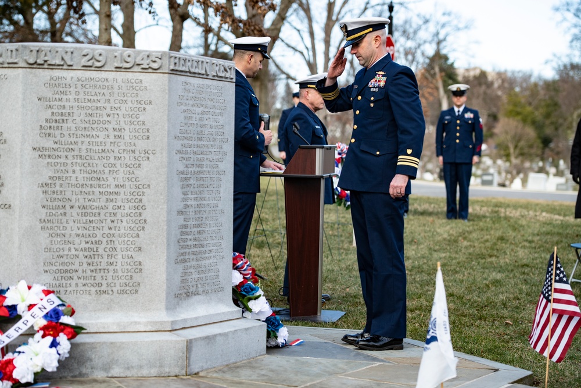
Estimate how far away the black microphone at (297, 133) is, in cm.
709.4
